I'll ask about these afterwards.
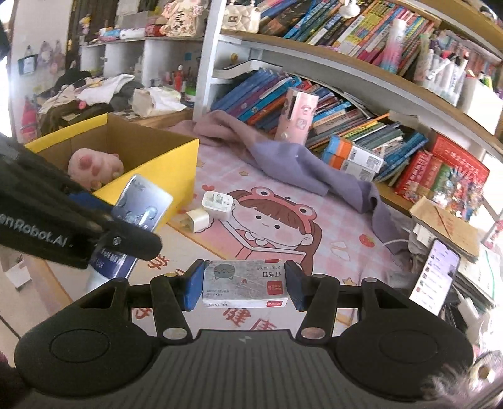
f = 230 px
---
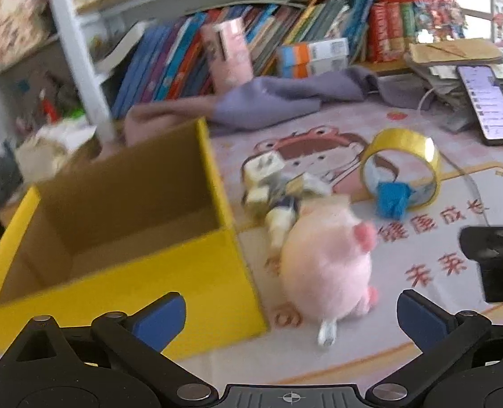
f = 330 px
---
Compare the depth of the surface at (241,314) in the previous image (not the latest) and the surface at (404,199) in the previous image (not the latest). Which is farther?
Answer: The surface at (404,199) in the previous image (not the latest).
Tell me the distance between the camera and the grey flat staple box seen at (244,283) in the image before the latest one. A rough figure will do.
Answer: Around 5 inches.
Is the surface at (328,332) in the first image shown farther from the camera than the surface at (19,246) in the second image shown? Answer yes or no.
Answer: No.
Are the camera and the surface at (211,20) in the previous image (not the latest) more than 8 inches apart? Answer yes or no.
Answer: Yes.
